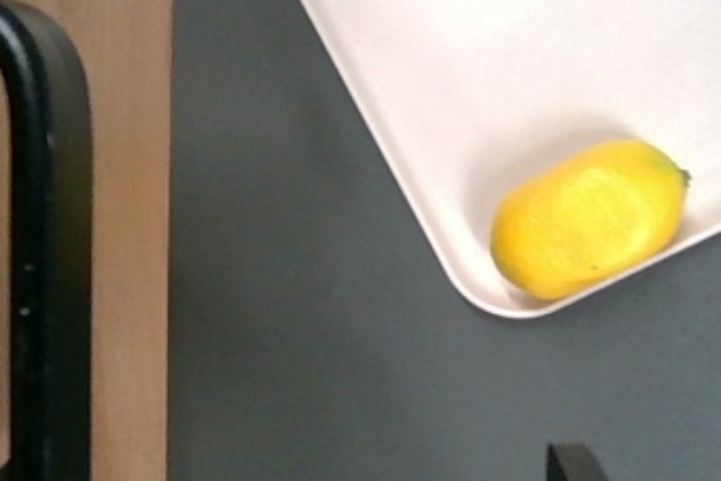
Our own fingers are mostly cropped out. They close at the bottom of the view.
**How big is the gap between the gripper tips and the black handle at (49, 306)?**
Around 0.061 m to the black handle at (49, 306).

